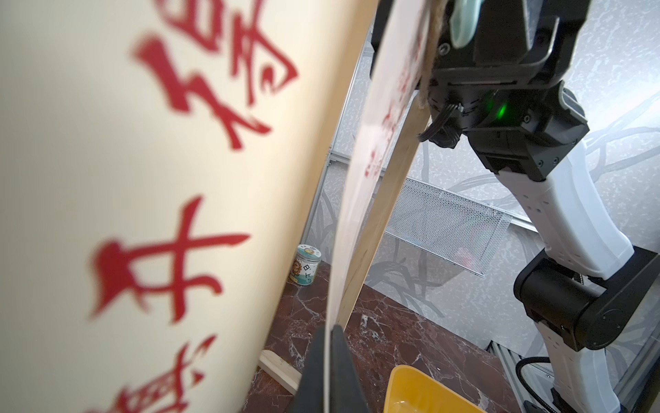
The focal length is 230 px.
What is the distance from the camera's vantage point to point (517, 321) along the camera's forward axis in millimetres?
718

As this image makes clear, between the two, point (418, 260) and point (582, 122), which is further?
point (418, 260)

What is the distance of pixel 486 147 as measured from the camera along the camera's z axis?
9.30 inches

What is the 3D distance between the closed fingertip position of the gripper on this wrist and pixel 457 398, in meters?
0.460

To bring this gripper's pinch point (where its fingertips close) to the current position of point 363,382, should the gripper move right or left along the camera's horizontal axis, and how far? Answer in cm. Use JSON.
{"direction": "right", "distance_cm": 6.8}

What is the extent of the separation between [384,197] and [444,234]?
55.8cm

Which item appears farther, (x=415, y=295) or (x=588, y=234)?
(x=415, y=295)

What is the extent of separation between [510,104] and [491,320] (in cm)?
78.3

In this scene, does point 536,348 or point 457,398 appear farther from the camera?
point 536,348

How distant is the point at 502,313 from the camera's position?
28.79 inches

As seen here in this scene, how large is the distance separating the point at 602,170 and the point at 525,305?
57.5 cm

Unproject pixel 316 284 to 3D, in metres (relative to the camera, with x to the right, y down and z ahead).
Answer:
(-0.036, 0.229, 0.717)

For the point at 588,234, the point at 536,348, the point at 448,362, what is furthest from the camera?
the point at 536,348

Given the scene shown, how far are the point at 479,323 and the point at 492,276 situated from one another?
155 mm

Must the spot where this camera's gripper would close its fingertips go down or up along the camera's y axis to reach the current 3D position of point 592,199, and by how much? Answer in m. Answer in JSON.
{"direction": "up", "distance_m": 0.056}

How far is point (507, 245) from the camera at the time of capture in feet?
2.337

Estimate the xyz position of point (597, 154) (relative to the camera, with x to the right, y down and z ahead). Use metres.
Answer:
(0.726, -0.129, 0.622)

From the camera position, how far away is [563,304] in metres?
0.291

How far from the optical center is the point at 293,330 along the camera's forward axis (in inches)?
20.03

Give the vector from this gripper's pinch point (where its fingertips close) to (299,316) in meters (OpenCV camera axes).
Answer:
(-0.069, 0.200, 0.463)

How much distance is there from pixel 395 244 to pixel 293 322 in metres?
0.469

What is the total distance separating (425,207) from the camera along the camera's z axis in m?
0.781

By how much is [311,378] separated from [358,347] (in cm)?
53.7

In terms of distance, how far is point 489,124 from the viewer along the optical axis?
0.212 m

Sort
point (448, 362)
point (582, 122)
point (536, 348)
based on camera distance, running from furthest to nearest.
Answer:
point (536, 348) > point (448, 362) > point (582, 122)

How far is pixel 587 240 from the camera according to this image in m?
0.257

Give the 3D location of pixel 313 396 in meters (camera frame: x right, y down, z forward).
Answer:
(-0.004, 0.047, 0.061)
